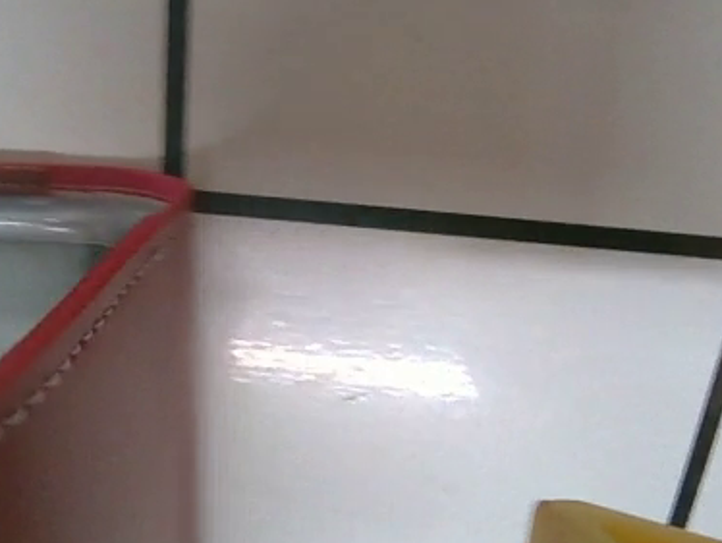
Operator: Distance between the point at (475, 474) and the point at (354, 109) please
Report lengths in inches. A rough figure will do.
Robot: Estimated: 3 inches.
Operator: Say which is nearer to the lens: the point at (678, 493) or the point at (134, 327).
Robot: The point at (134, 327) is closer.
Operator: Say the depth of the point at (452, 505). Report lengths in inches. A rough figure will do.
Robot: 6 inches, roughly.
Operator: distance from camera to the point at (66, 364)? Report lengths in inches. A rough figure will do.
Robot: The depth is 3 inches.
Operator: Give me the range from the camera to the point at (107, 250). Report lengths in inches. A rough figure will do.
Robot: Maybe 5 inches.
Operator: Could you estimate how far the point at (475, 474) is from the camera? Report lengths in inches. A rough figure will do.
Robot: It's 6 inches away.
